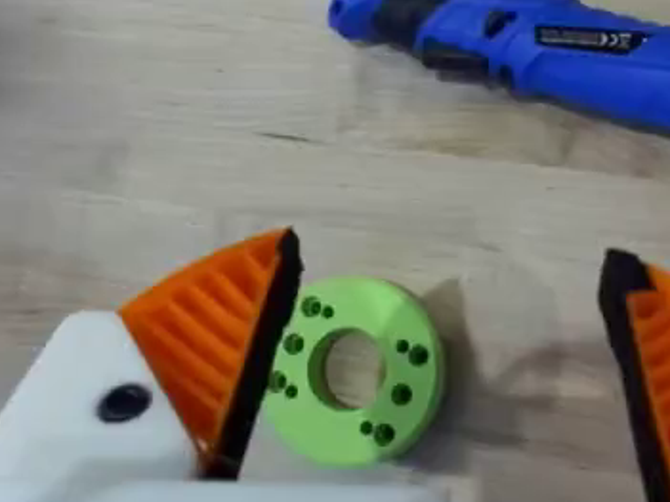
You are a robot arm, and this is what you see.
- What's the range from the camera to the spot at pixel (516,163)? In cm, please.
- 33.9 centimeters.
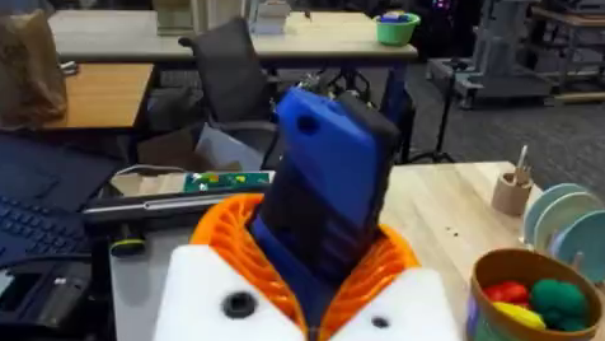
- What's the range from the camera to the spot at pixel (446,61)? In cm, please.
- 416.2 centimeters.
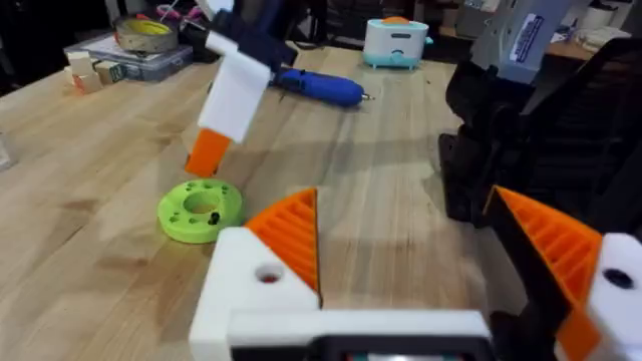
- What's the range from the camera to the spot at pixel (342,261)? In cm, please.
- 36.6 centimeters.
